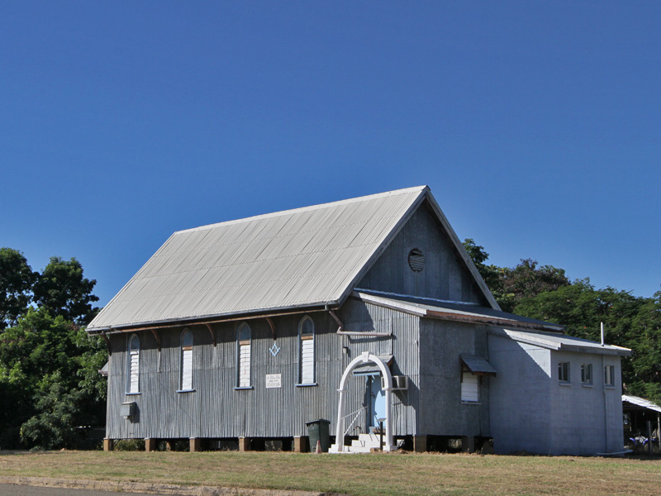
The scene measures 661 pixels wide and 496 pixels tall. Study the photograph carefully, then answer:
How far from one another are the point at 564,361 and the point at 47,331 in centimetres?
3314

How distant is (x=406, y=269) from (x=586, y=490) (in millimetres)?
16738

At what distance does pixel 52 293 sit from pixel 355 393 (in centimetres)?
4709

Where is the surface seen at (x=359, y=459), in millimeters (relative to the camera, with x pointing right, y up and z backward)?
(764, -5660, -25141)

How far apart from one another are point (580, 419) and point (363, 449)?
7420 millimetres

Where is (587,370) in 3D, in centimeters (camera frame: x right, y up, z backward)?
(867, -413, -3159)

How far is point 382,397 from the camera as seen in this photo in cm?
2983

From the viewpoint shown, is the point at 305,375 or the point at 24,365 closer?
the point at 305,375

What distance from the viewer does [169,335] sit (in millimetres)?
36750

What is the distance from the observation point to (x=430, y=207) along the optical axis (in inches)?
1351

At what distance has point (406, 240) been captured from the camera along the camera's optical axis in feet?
110

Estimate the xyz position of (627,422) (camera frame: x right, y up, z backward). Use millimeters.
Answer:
(13256, -7799, -41844)

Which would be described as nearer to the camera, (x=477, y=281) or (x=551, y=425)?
(x=551, y=425)

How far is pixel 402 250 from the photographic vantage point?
3341cm

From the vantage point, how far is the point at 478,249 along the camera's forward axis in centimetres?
5053

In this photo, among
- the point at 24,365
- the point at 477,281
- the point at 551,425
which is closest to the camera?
the point at 551,425

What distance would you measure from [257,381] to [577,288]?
23.6 metres

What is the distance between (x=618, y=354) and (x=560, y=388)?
3823 millimetres

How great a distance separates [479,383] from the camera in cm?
3120

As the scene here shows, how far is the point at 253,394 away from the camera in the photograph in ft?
110

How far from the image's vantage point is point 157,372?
3706 cm

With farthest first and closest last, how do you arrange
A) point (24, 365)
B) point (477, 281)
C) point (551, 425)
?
point (24, 365), point (477, 281), point (551, 425)
